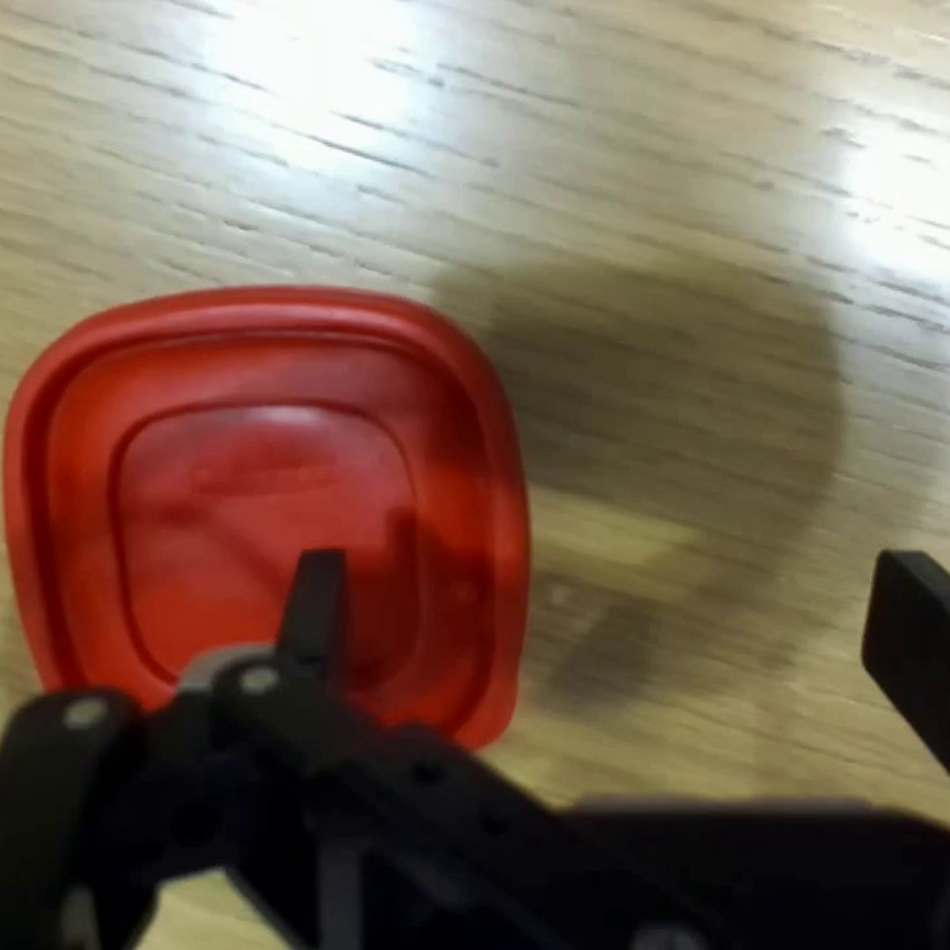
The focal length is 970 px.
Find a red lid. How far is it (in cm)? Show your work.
Location: (253, 424)
Edge pixels: (4, 470), (526, 532)
Apparent span = sqrt((526 - 4)^2 + (532 - 470)^2) = 526 px
Real span: about 11.4 cm
Distance = focal length * real span / apparent span = 970 * 11.4 / 526 = 21.0 cm
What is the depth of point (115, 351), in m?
0.205
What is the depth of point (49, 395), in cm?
20.6
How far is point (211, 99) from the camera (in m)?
0.197
